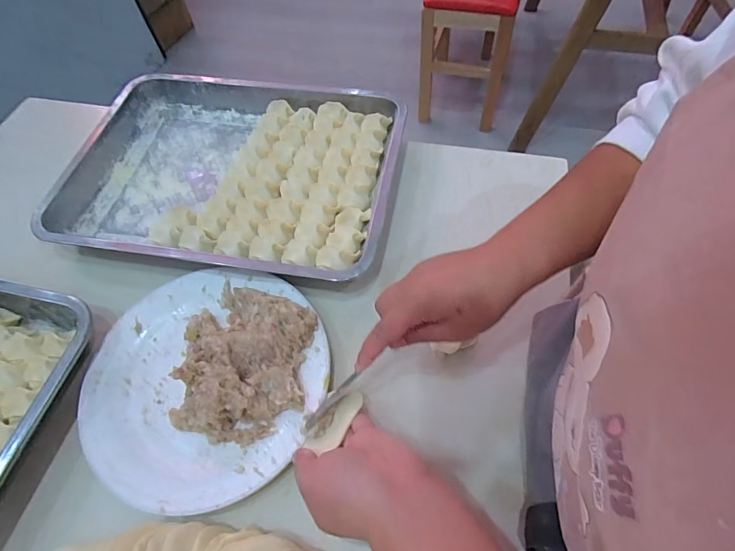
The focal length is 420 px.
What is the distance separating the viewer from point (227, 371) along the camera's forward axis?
14.48 inches

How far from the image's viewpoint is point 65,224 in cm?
49.2

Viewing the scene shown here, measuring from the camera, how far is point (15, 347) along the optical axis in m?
0.414

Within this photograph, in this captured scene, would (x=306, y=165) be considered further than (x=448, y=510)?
Yes

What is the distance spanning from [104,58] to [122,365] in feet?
5.818

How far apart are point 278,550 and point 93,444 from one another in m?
0.190

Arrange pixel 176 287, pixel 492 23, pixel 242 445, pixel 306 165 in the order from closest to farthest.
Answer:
1. pixel 242 445
2. pixel 176 287
3. pixel 306 165
4. pixel 492 23

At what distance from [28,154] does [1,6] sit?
127.4 centimetres

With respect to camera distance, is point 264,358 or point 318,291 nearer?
point 264,358

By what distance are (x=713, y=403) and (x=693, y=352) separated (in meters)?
0.016

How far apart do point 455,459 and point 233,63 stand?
1929 millimetres

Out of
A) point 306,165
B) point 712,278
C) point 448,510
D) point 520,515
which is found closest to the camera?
point 712,278

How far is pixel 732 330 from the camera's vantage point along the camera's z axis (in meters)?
0.120

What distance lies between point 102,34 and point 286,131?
1.602 meters

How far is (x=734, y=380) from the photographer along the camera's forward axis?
11.6 cm

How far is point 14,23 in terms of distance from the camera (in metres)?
1.441

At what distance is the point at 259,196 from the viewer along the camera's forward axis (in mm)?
496

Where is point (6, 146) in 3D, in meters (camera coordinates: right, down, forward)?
(-0.533, -0.191, 0.617)

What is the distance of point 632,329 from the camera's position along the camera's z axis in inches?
6.26

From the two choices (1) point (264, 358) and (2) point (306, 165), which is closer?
(1) point (264, 358)

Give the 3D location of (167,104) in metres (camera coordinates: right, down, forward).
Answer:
(-0.290, -0.249, 0.608)

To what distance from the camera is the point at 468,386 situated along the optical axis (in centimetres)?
39.1

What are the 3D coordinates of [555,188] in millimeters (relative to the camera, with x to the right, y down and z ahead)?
(146, -67, 325)
